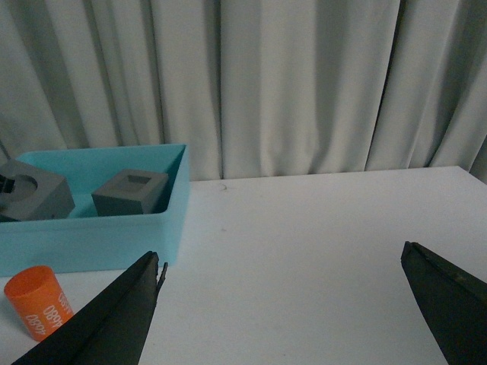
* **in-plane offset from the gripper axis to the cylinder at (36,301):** 23.6 cm to the left, 20.6 cm down
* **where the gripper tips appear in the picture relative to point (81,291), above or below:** above
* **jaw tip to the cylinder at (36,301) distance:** 34.6 cm
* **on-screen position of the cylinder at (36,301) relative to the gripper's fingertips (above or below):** below
